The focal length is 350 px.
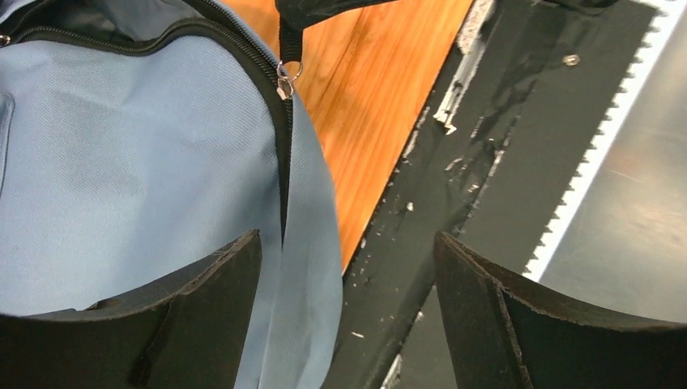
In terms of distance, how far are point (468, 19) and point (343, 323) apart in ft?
0.78

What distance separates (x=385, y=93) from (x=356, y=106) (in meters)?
0.02

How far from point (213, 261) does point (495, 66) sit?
0.23 meters

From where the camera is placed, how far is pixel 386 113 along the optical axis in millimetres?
252

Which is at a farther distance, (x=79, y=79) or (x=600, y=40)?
(x=600, y=40)

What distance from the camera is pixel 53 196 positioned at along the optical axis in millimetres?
184

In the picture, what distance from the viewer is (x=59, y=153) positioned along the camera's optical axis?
0.614 ft

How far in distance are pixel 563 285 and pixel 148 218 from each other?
275 millimetres

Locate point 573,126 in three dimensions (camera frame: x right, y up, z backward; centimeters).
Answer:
(15.6, 5.0, -24.2)

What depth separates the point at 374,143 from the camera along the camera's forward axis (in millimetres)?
255

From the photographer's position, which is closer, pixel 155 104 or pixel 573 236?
pixel 155 104

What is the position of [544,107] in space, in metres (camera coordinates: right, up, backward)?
(0.136, 0.063, -0.242)

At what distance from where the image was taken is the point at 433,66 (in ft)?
0.81

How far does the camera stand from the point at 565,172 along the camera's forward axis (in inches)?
9.66

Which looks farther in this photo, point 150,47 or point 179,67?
point 150,47

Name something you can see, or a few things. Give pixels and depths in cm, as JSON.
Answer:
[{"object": "black rail", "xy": [454, 162], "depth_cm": 25.1}]

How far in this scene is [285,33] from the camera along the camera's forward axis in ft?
0.45

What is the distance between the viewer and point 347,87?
9.93 inches
